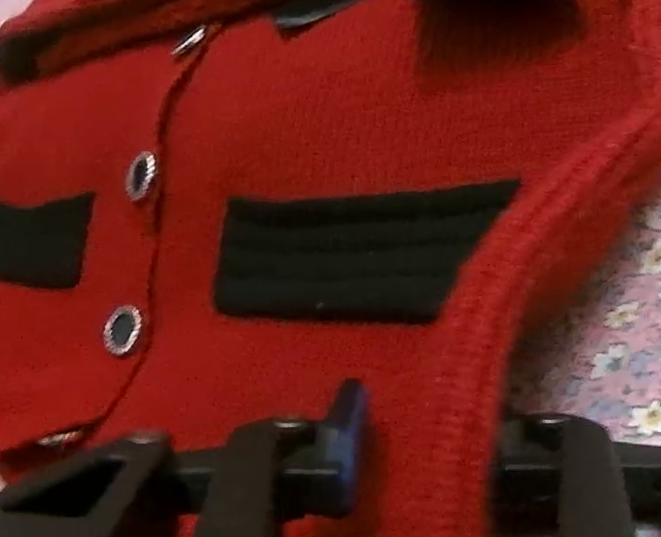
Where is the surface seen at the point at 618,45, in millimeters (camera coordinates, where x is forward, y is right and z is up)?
(181, 88, 69)

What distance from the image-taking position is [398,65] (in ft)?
0.755

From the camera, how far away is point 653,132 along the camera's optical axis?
0.453 feet

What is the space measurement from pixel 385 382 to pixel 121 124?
19.8 centimetres

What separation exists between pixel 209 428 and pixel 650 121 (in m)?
0.163

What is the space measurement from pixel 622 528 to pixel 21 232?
327 millimetres

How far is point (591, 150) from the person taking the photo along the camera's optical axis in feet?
0.440

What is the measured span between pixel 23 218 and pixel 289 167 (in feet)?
0.571

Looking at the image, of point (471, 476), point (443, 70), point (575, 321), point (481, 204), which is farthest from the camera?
point (443, 70)

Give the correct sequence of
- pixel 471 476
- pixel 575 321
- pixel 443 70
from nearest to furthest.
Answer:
pixel 471 476
pixel 575 321
pixel 443 70

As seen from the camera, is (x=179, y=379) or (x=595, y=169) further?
(x=179, y=379)

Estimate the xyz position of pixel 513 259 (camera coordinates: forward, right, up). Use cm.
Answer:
(11.1, 3.2, 0.2)

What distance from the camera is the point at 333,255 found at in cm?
21.2

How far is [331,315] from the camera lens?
206mm

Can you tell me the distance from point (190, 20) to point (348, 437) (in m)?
0.259

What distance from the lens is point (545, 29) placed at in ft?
0.667

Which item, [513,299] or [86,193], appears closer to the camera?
[513,299]

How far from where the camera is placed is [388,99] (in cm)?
22.6

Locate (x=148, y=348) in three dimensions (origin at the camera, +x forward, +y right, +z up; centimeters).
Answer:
(26.1, -7.5, -3.3)

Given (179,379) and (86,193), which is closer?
(179,379)

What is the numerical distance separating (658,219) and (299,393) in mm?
115

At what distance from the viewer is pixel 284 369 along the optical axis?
0.208 meters

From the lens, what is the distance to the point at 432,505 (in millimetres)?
96
